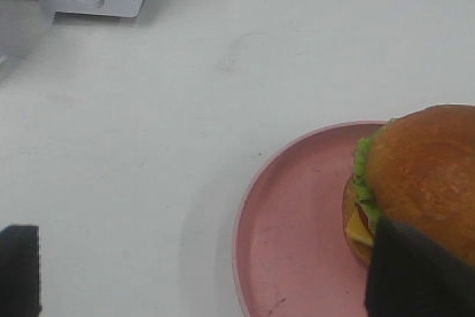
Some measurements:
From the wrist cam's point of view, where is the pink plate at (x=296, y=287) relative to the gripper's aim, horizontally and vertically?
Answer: right by 63 mm / down by 164 mm
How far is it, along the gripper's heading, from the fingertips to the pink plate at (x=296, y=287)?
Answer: 204 mm
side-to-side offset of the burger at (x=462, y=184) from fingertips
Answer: right by 141 mm
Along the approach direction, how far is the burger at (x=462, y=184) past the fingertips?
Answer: 170 mm
